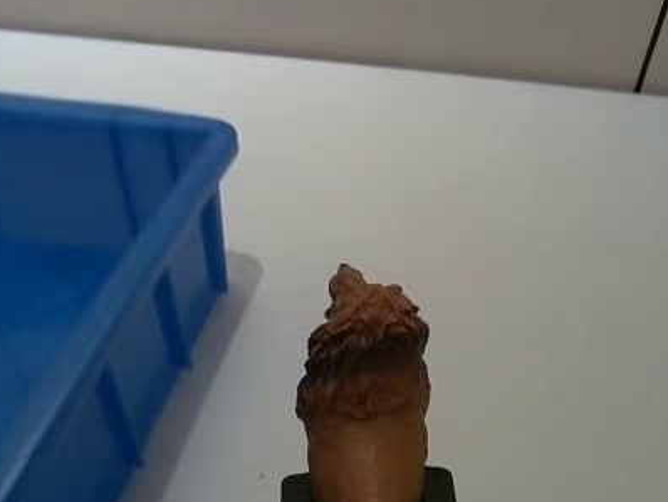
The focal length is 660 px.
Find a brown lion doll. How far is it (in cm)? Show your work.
Location: (365, 408)
Endpoints: (307, 447), (426, 452)
Size in pixels = sqrt((426 - 307)^2 + (452 - 447)^2) = 119 px
Physical size: about 2.9 cm
Distance = focal length * physical size / size in pixels = 660 * 2.9 / 119 = 16.1 cm
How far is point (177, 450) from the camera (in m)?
0.237
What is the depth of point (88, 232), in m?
0.303
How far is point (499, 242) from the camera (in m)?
0.341
